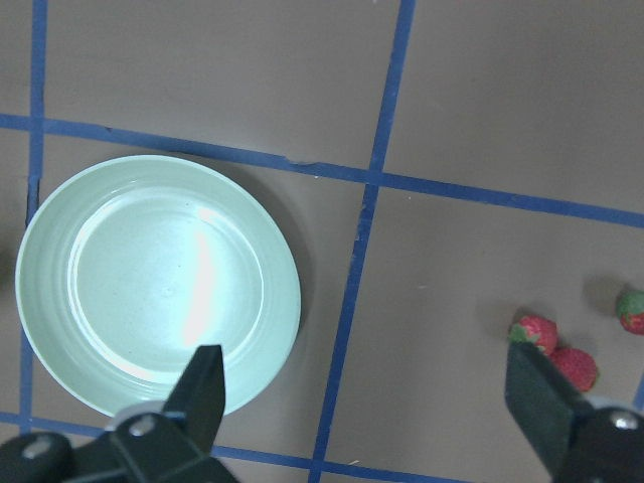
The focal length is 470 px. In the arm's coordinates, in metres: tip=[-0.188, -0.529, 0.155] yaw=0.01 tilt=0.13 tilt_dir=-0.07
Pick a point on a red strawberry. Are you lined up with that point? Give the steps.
Red strawberry: at (533, 329)
Spot straight below the gripper: (321, 245)
Error right in the picture ≈ 0.148 m
Error up in the picture ≈ -0.063 m
Picture right, in the arm's axes = (cos(yaw), sin(yaw)) = (cos(0.01), sin(0.01)) = (1.000, 0.010)
Picture up, in the arm's axes = (-sin(yaw), cos(yaw)) = (-0.010, 1.000)
Move = error right · picture right + error up · picture up = 0.148 · (1.000, 0.010) + (-0.063) · (-0.010, 1.000) = (0.149, -0.062) m
Target = tip + move = (-0.188, -0.529) + (0.149, -0.062) = (-0.039, -0.591) m
Distance to move = √(0.149² + (-0.062)²) = 0.161 m
Lined up (within 0.02 m)? 0.161 ≥ 0.02, so no
